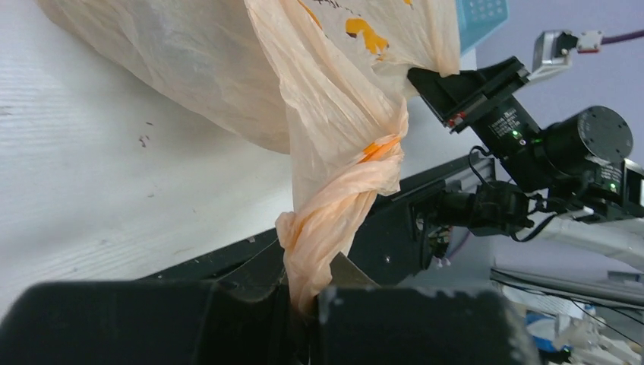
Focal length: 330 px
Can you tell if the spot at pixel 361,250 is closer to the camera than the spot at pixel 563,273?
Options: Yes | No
Yes
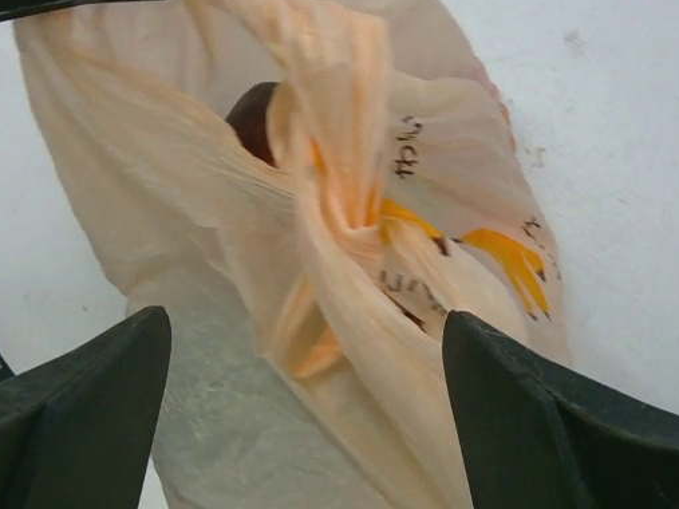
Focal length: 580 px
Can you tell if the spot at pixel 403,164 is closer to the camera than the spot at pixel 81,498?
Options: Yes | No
No
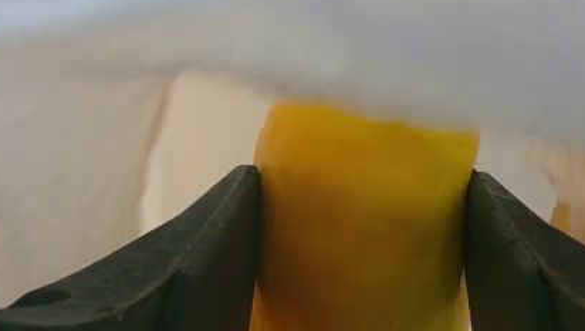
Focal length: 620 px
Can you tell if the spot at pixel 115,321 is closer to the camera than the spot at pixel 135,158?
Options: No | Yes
Yes
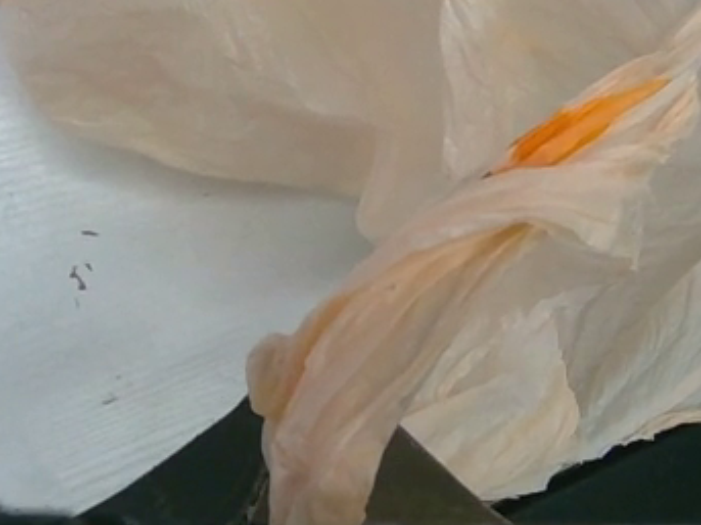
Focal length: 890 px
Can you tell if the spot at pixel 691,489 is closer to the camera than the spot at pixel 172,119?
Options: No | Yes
No
